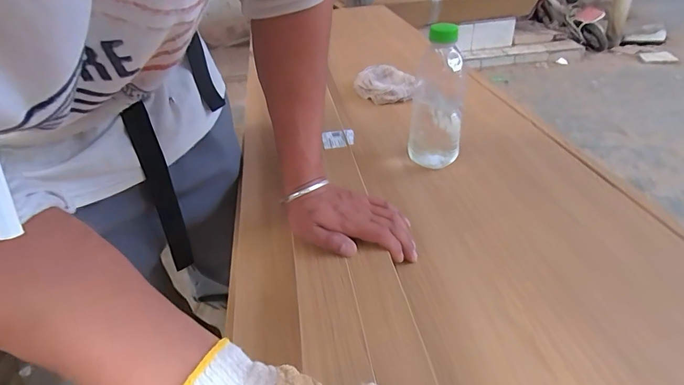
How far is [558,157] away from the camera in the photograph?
675 millimetres

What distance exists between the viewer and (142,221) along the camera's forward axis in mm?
577

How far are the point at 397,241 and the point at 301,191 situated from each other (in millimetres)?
135

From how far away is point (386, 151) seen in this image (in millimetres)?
717

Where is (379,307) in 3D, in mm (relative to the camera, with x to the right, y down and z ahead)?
(38, 116, 407)

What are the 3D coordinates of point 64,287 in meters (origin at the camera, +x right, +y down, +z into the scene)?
(-0.179, 0.062, 0.259)

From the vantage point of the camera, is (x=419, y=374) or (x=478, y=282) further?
(x=478, y=282)

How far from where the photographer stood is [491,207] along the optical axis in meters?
0.581

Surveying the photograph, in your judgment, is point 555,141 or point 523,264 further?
point 555,141

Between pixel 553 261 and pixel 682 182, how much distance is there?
1556 millimetres

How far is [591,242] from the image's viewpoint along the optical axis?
51.1cm

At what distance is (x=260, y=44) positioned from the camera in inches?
17.81

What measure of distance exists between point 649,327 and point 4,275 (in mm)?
556

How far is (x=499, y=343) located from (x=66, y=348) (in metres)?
0.367

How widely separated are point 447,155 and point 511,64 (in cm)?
233.6

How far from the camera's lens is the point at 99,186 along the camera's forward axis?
51.6 centimetres

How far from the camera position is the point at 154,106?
541mm

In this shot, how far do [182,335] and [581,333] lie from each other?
379 millimetres

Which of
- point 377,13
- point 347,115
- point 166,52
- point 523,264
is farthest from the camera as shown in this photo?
point 377,13

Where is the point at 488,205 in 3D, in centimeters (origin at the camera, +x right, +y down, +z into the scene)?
(21.4, 2.0, 58.5)

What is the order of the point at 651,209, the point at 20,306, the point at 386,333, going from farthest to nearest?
the point at 651,209 → the point at 386,333 → the point at 20,306

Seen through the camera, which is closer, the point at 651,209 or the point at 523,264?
the point at 523,264

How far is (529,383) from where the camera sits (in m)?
0.368
